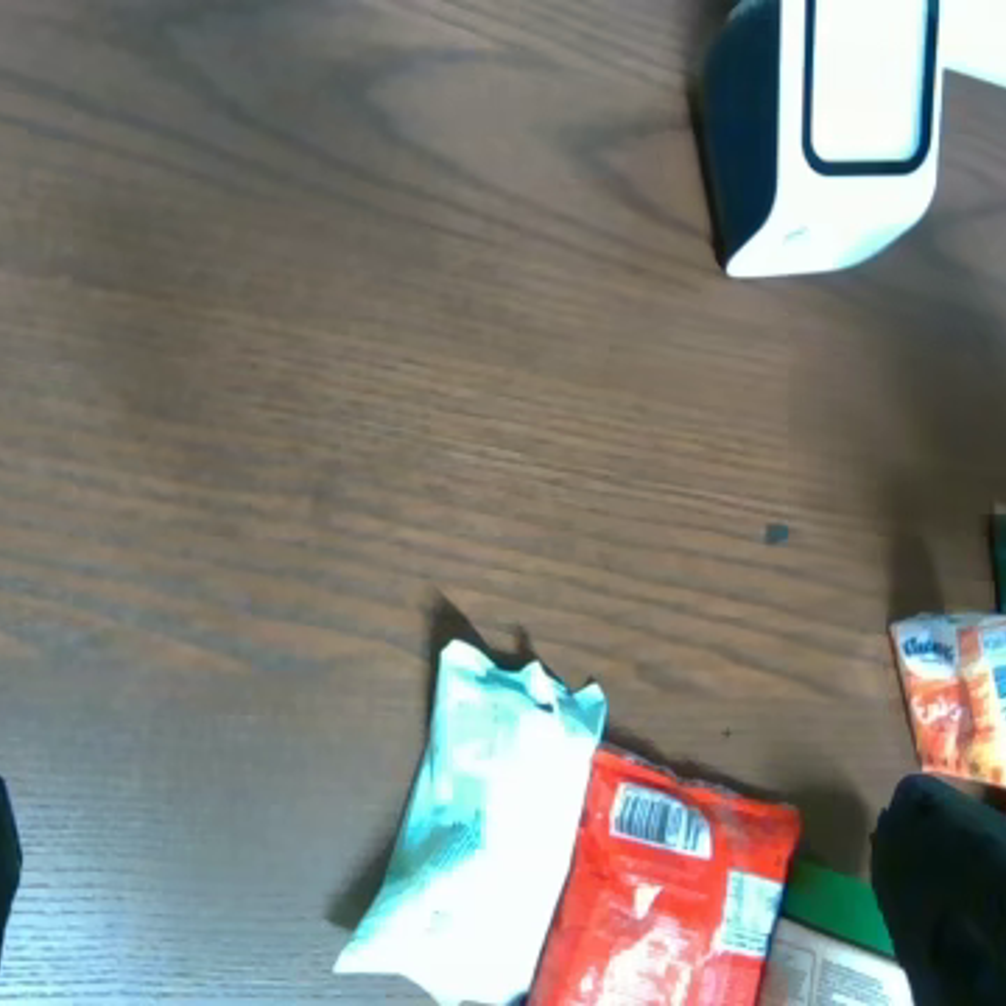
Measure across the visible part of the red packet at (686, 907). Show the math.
Actual size ~ 8.7 cm
Endpoints: (570, 876), (770, 930)
Size in pixels = sqrt((770 - 570)**2 + (930 - 876)**2) = 207 px
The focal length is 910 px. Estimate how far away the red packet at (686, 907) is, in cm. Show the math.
Depth = focal length * actual size / size in pixels = 910 * 8.7 / 207 = 38.2 cm
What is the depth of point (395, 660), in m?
0.368
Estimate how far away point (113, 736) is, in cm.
33.1
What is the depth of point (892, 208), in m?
0.391
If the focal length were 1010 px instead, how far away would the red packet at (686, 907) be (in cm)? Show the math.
Depth = focal length * actual size / size in pixels = 1010 * 8.7 / 207 = 42.4 cm
